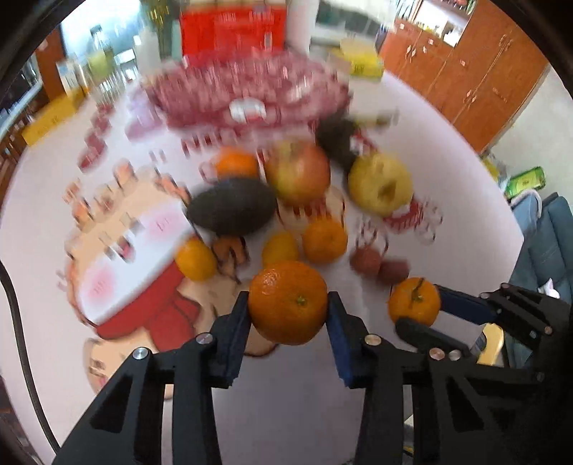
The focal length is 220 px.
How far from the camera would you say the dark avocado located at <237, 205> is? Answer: 6.5 in
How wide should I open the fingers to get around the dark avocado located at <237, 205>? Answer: 1.8 in
